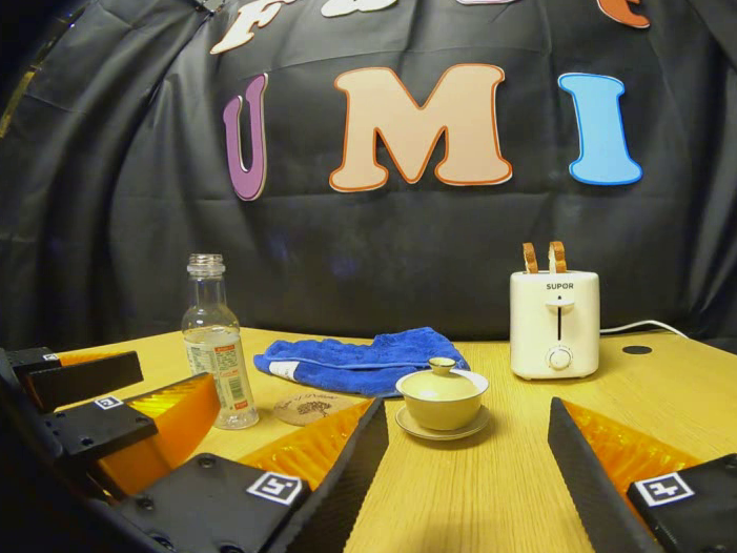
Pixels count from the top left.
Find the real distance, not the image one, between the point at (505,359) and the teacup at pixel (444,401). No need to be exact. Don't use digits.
Thirty-three centimetres.
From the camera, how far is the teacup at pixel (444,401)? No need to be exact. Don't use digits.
Twenty-eight centimetres.
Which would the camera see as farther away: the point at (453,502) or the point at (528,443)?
The point at (528,443).
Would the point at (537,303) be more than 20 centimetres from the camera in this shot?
Yes.
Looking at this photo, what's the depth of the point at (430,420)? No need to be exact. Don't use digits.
Twenty-nine centimetres.
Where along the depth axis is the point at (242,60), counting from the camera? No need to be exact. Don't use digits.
Seventy-eight centimetres.
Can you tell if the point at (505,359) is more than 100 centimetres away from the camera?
No.
